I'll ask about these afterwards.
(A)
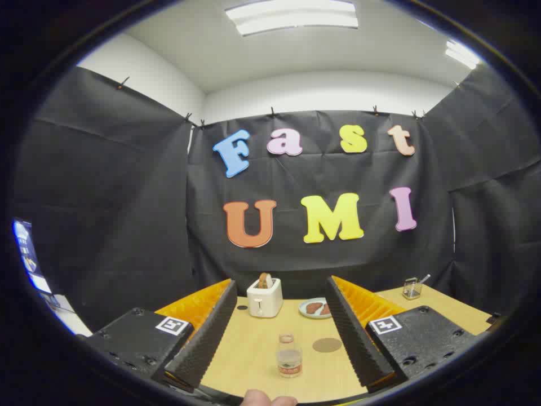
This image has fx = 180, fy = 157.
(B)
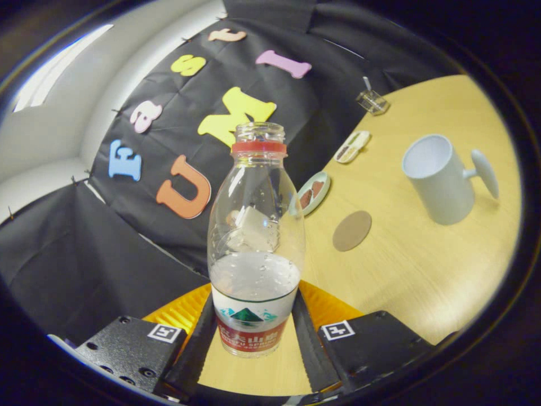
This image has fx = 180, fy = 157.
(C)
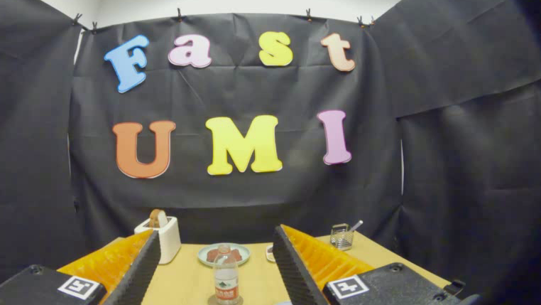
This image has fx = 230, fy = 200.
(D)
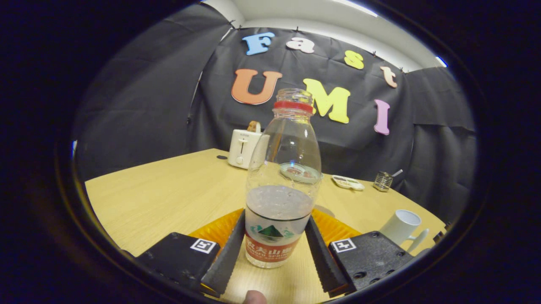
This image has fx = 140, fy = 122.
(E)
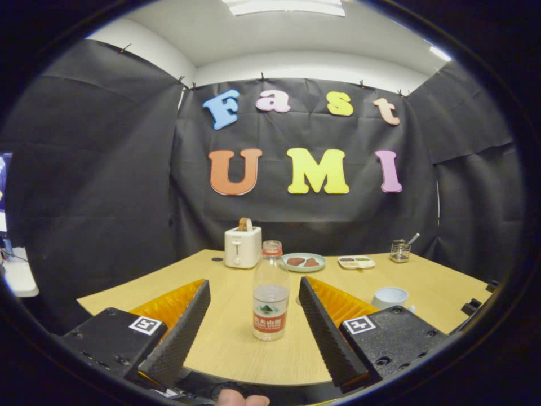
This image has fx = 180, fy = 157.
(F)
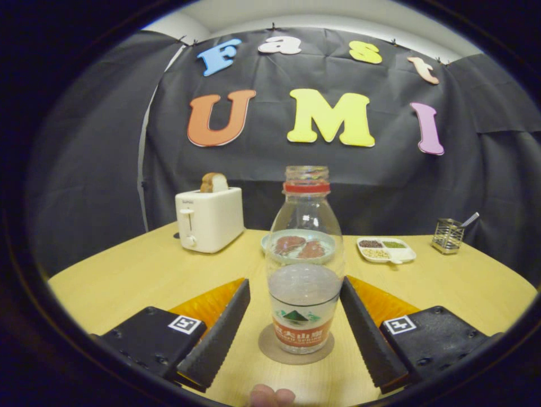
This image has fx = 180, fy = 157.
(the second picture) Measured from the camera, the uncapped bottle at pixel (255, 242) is 90 mm away.
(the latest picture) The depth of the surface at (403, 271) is 291 mm.
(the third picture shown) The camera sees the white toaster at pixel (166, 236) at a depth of 716 mm.
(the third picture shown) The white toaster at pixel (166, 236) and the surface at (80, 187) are 606 mm apart.
